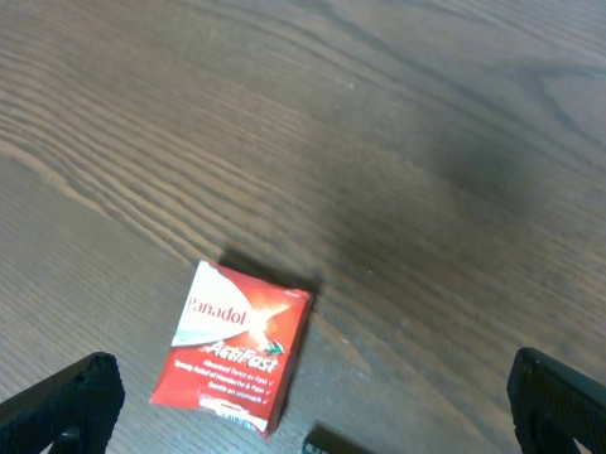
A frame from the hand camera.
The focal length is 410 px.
distance the surface at (157, 228) to the surface at (317, 237) - 0.116 m.
deeper object, the surface at (178, 47) vs the surface at (157, 228) - The surface at (178, 47).
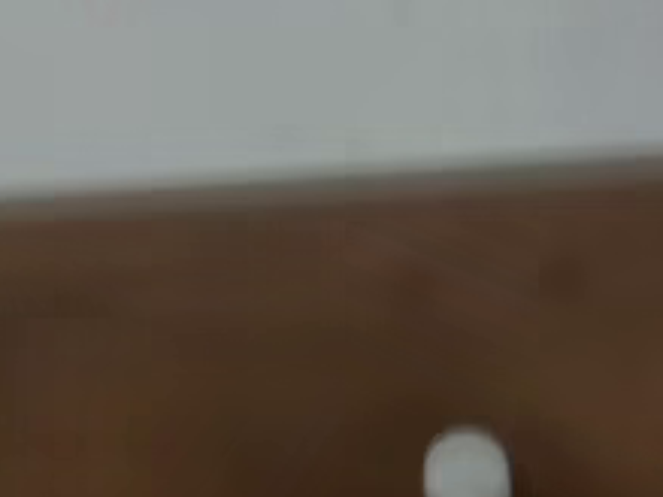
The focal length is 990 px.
distance the surface at (513, 422) to the surface at (619, 334) - 0.081 m.
